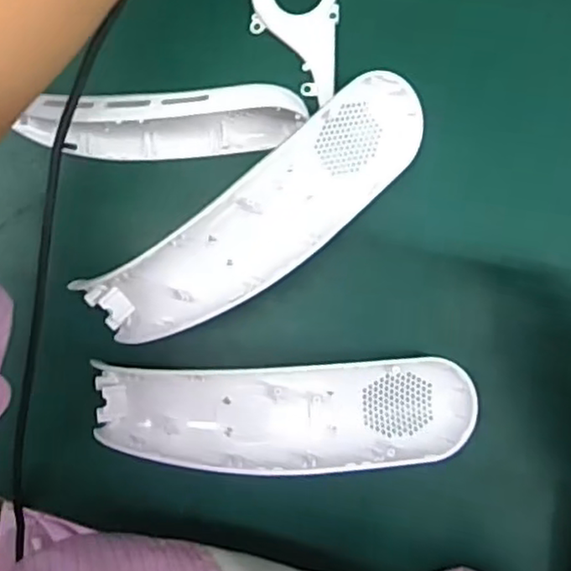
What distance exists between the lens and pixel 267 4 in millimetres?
360

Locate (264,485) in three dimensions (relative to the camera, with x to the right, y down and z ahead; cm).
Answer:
(-1.2, 11.4, 37.9)

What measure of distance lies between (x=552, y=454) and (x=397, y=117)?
19.2 cm

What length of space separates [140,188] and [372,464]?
0.203 m

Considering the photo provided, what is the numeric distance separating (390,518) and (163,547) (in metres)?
0.138

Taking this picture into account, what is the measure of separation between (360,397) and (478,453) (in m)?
0.072

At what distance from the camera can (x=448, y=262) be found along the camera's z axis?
361 millimetres

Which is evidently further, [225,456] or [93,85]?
[93,85]

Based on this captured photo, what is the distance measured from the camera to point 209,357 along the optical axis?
0.370m

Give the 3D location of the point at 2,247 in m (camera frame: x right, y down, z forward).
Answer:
(-0.162, -0.022, 0.375)

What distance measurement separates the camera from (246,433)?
0.335 meters

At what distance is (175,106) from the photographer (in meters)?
0.321

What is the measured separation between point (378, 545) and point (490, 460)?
0.254 ft

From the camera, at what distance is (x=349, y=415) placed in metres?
0.345

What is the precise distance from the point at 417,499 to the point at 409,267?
0.414ft

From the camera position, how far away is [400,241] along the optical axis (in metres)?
0.364

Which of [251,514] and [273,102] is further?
[251,514]

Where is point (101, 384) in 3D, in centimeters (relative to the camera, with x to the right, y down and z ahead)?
(-9.8, 5.3, 35.2)

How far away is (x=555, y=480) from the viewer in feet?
1.158

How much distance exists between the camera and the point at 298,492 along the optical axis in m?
0.379
